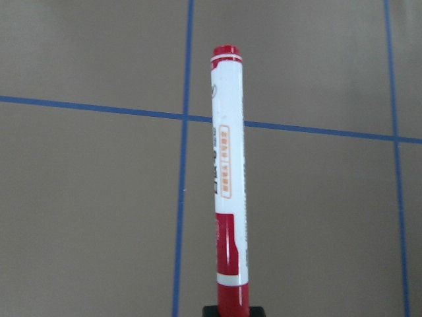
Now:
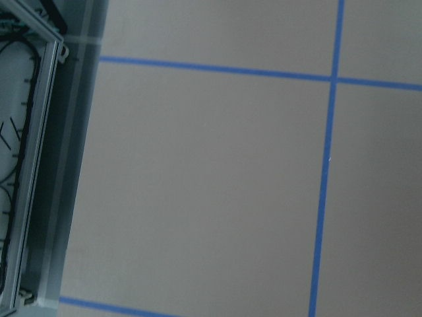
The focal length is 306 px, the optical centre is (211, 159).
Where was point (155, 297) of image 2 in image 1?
out of view
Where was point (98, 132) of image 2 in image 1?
out of view
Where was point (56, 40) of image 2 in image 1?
out of view
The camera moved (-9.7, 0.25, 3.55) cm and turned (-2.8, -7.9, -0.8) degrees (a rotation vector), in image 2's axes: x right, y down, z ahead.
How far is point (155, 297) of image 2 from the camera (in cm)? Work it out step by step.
Same point in image 1: out of view, so can't triangulate
Depth ≈ 48.8 cm
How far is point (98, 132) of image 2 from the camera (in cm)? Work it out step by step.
Same point in image 1: out of view, so can't triangulate
Depth ≈ 52.5 cm
